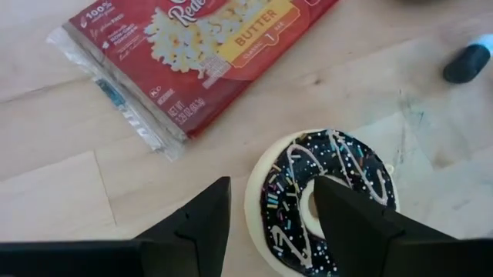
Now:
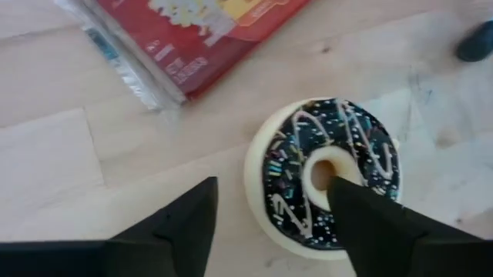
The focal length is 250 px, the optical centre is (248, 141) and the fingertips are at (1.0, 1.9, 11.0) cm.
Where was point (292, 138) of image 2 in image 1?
[287, 171]
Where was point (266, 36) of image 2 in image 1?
[258, 75]
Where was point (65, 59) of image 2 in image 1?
[78, 108]
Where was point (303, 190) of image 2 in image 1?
[301, 220]
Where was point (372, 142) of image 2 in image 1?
[365, 170]
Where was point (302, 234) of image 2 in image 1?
[302, 264]
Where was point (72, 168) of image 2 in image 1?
[84, 207]
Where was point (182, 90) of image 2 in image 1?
[183, 130]
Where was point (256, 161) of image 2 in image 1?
[254, 195]
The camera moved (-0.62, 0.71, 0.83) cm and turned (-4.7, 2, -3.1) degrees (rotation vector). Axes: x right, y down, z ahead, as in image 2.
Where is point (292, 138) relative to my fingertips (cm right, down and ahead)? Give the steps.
Same point in image 1: (287, 171)
Lens distortion: small
Corrected for the turn = (287, 171) rotated by (4.7, -2, 3.1) degrees = (277, 152)
Shift in x = 277 - 292 = -15 px
Pixels from centre = 277 - 248 = 29 px
Depth = (focal length × move right - pixels from centre × move ahead) / shift = (250 × (-0.62) - 29 × 0.83) / (-15) = (-155 - 24.07) / (-15) = -179.07 / (-15) = 11.9 cm
Right of the camera = (x - centre x) × depth / focal length = (292 - 248) × 11.9 / 250 = 2.1 cm
Down from the camera = (y - centre y) × depth / focal length = (138 - 141) × 11.9 / 250 = -0.1 cm
From the fingertips = (right, down, depth) - fingertips = (2.1, -0.1, 11.9) - (1.0, 1.9, 11.0) = (1.1, -2.0, 0.9) cm
Between the fingers? no
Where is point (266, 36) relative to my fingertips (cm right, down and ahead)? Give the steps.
Same point in image 1: (258, 75)
Lens distortion: small
Corrected for the turn = (258, 75) rotated by (4.7, -2, 3.1) degrees = (254, 53)
Shift in y = 53 - 36 = 17 px
Pixels from centre = 53 - 141 = -88 px
Depth = (focal length × move down - pixels from centre × move ahead) / shift = (250 × 0.71 - (-88) × 0.83) / 17 = (177.5 - (-73.04)) / 17 = 250.54 / 17 = 14.7 cm
Right of the camera = (x - centre x) × depth / focal length = (266 - 248) × 14.7 / 250 = 1.1 cm
Down from the camera = (y - centre y) × depth / focal length = (36 - 141) × 14.7 / 250 = -6.2 cm
From the fingertips = (right, down, depth) - fingertips = (1.1, -6.2, 14.7) - (1.0, 1.9, 11.0) = (0.1, -8.1, 3.7) cm
Between the fingers? no
